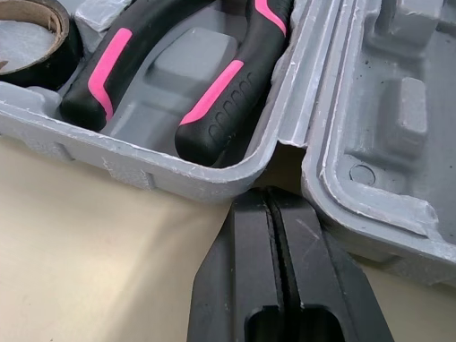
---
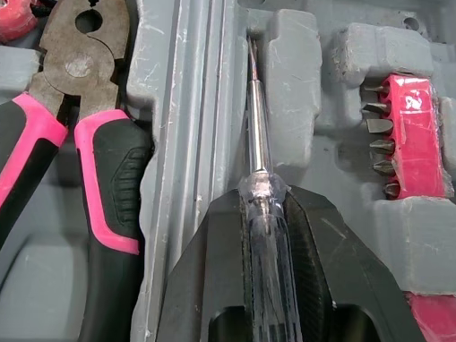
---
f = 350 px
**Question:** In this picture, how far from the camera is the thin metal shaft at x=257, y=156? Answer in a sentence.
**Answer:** I'd estimate 10.5 centimetres.

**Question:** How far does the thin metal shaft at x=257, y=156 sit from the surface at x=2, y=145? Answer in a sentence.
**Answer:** I get 7.2 centimetres.

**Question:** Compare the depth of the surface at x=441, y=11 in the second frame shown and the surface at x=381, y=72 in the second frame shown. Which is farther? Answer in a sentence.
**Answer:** I think the surface at x=441, y=11 in the second frame shown.

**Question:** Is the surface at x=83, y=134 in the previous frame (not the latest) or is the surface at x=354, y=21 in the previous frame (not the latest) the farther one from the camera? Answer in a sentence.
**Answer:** That would be the surface at x=354, y=21 in the previous frame (not the latest).

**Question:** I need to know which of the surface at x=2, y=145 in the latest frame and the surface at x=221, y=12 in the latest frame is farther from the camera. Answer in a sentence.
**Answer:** The surface at x=221, y=12 in the latest frame is further.

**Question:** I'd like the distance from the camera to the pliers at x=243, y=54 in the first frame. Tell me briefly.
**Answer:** Somewhere near 10.2 centimetres.

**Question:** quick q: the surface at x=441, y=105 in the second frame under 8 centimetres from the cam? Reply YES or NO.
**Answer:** NO.

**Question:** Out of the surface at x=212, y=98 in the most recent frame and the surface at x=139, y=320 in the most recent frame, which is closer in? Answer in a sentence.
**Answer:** The surface at x=139, y=320 in the most recent frame is nearer the lens.

